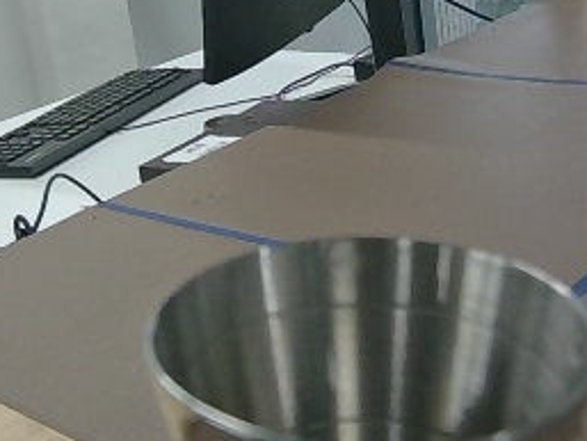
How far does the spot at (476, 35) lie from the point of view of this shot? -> 121.7 cm
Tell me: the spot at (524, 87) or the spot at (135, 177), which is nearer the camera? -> The spot at (524, 87)
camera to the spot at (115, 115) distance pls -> 143.8 cm
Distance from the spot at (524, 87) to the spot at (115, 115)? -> 64.3 cm
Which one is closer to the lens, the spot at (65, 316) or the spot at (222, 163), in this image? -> The spot at (65, 316)
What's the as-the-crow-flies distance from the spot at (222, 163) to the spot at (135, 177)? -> 36.1 cm
